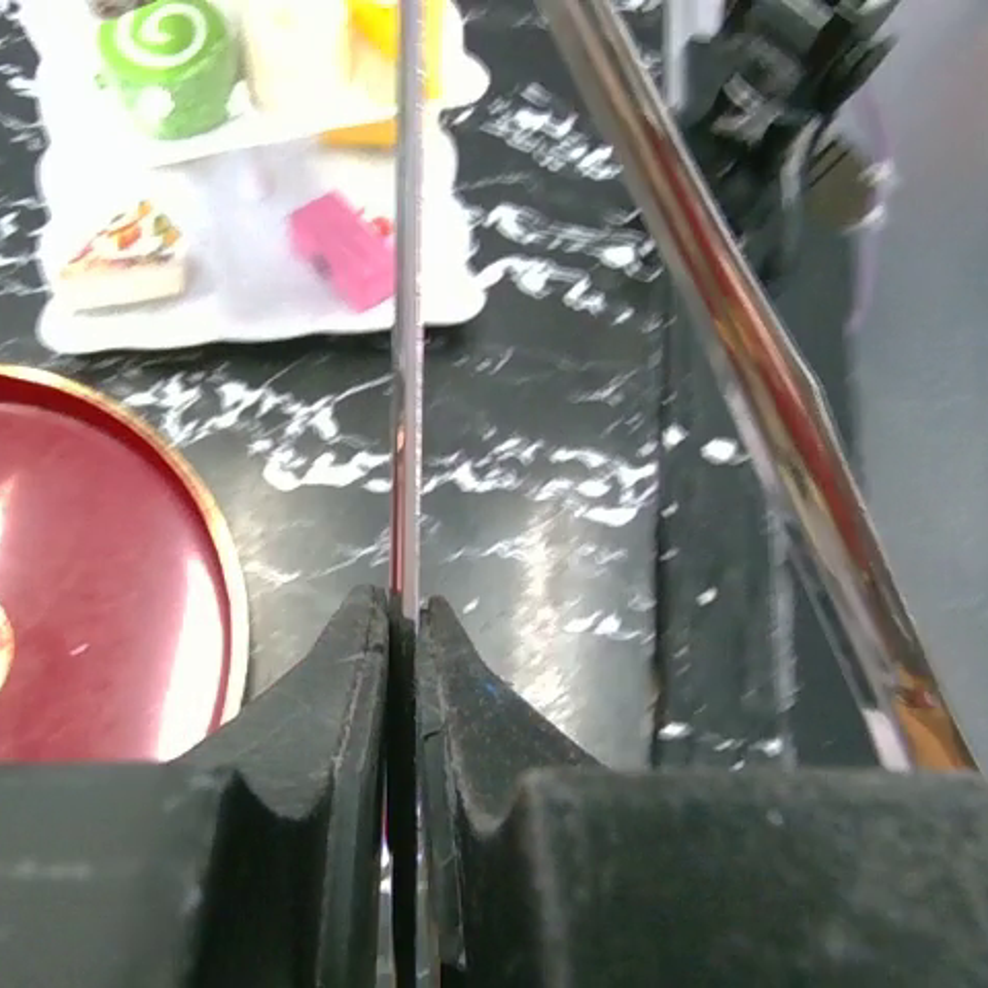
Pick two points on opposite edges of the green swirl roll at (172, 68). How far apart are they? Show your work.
Actual size ≈ 5.5 cm
Edge pixels: (117, 93), (233, 43)
Size in pixels = √((233 - 117)² + (93 - 43)²) = 126 px
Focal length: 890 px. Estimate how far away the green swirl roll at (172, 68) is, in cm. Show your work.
Depth = focal length × actual size / size in pixels = 890 × 5.5 / 126 = 38.8 cm
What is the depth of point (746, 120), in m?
0.55
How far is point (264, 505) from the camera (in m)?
0.48
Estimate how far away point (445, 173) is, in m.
0.56
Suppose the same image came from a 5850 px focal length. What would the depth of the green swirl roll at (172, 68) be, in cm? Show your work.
Depth = focal length × actual size / size in pixels = 5850 × 5.5 / 126 = 255.4 cm
